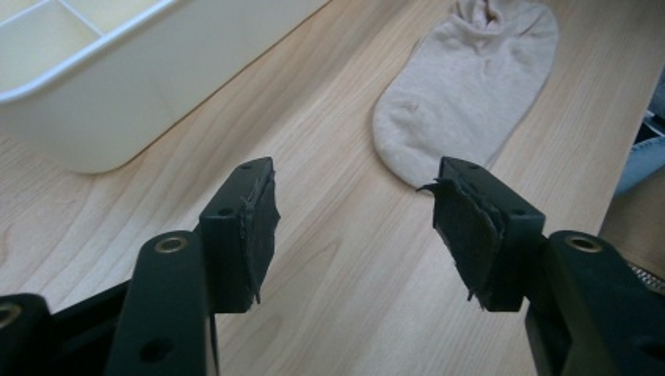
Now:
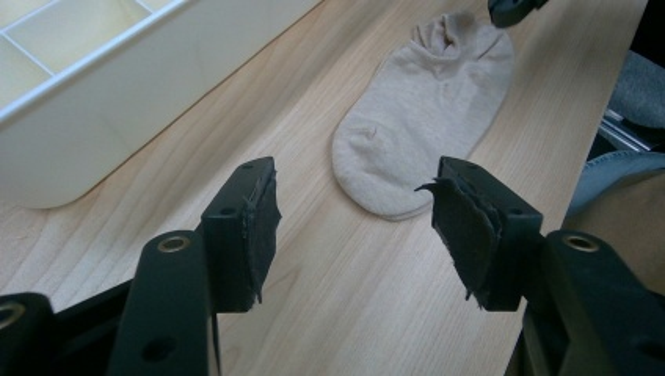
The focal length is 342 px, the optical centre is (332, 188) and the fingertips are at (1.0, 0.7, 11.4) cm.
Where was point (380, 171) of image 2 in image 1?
[422, 145]
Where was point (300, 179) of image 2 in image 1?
[340, 152]
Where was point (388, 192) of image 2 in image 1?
[430, 166]
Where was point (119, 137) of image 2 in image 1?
[164, 104]
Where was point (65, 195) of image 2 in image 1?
[110, 160]
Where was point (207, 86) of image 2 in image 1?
[248, 59]
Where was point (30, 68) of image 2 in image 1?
[81, 28]
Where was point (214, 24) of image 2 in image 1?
out of view
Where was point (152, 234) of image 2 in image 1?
[194, 202]
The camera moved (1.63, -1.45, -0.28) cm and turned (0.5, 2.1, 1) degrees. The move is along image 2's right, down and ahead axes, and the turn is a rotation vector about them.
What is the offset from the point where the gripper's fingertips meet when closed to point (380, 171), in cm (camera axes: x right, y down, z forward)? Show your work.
Match in image 1: (422, 145)
Lens distortion: small
Corrected for the turn = (422, 145) rotated by (-0.5, -2.1, -1) degrees = (408, 147)
Shift in x = 408 − 380 = 28 px
Pixels from centre = 408 − 332 = 76 px
Depth = (focal length × move right − pixels from centre × move ahead) ÷ shift = (342 × 1.63 − 76 × (-0.28)) ÷ 28 = (557.46 − (-21.28)) ÷ 28 = 578.74 ÷ 28 = 20.7 cm
Right of the camera = (x − centre x) × depth ÷ focal length = (380 − 332) × 20.7 ÷ 342 = 2.9 cm
Down from the camera = (y − centre y) × depth ÷ focal length = (171 − 188) × 20.7 ÷ 342 = -1.0 cm
Offset = (right, down, depth) − fingertips = (2.9, -1.0, 20.7) − (1.0, 0.7, 11.4) = (1.9, -1.7, 9.3) cm
If I closed now, would that point be between the fingertips? no
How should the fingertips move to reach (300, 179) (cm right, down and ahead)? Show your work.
Match in image 1: (340, 152)
Lens distortion: small
Corrected for the turn = (340, 152) rotated by (-0.5, -2.1, -1) degrees = (327, 155)
Shift in x = 327 − 300 = 27 px
Pixels from centre = 327 − 332 = -5 px
Depth = (focal length × move right − pixels from centre × move ahead) ÷ shift = (342 × 1.63 − (-5) × (-0.28)) ÷ 27 = (557.46 − 1.4) ÷ 27 = 556.06 ÷ 27 = 20.6 cm
Right of the camera = (x − centre x) × depth ÷ focal length = (300 − 332) × 20.6 ÷ 342 = -1.9 cm
Down from the camera = (y − centre y) × depth ÷ focal length = (179 − 188) × 20.6 ÷ 342 = -0.5 cm
Offset = (right, down, depth) − fingertips = (-1.9, -0.5, 20.6) − (1.0, 0.7, 11.4) = (-2.9, -1.2, 9.2) cm
If I closed now, would that point be between the fingertips? no
